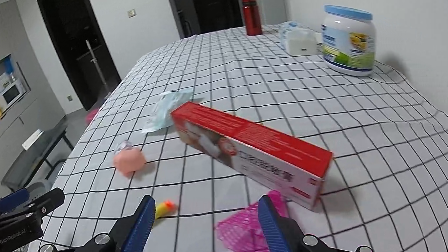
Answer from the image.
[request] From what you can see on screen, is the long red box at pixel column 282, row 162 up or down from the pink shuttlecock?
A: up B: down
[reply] A: up
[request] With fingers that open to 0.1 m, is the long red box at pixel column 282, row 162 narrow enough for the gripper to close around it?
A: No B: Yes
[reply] B: Yes
